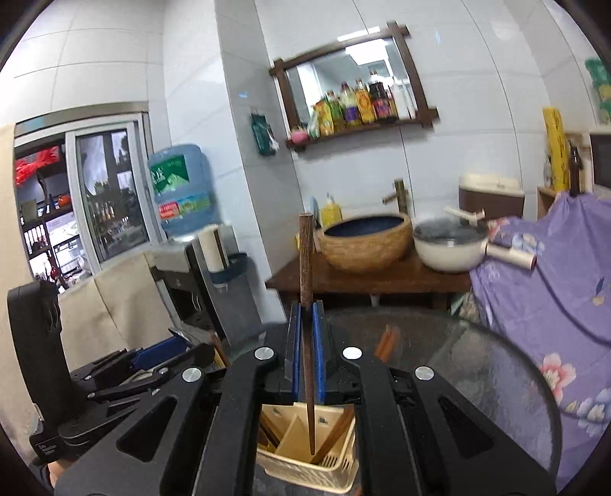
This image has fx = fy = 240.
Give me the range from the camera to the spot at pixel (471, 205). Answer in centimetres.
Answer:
71.6 cm.
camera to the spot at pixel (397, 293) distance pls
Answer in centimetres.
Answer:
Roughly 72.9 cm from the viewpoint.
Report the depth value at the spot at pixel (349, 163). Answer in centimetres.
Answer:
It's 111.4 cm away.
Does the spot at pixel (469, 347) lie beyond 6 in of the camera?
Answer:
yes
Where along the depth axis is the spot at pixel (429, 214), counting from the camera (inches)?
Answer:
Roughly 40.0 in from the viewpoint.
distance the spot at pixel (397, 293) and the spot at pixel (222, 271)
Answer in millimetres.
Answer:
It's about 652 mm.
